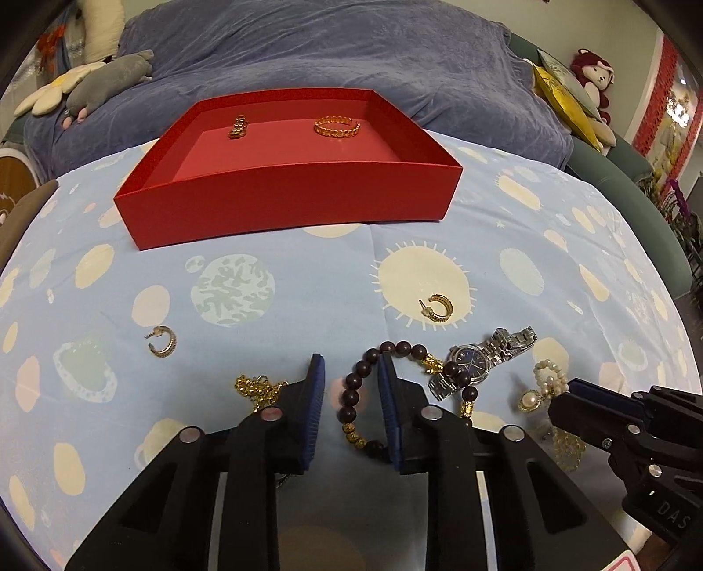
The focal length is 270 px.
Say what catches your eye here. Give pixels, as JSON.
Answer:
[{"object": "rumpled blue-grey throw", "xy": [308, 48]}, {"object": "red-maned doll", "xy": [593, 75]}, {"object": "grey stuffed animal", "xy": [110, 75]}]

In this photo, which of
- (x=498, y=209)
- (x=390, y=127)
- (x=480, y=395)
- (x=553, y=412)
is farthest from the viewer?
(x=390, y=127)

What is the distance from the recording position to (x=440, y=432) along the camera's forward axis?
6.7 cm

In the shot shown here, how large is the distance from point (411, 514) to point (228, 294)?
14.7cm

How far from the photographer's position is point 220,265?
6.12 inches

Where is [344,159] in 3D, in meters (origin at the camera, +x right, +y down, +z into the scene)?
(-0.009, -0.136, 0.249)

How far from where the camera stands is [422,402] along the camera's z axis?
84 millimetres

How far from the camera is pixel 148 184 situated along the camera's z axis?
16.0cm

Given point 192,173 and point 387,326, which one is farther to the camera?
point 192,173

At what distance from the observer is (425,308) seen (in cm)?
15.5

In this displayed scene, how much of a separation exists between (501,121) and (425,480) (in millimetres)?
1016

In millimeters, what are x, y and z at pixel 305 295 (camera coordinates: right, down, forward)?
(-27, 0, 151)

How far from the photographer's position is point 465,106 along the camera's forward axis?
2.157ft

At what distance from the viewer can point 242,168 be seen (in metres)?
0.23

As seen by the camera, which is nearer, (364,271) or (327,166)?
(327,166)

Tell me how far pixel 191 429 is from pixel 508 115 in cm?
109.1

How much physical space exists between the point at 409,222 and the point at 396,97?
2.205 feet

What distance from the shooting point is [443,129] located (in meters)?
0.69
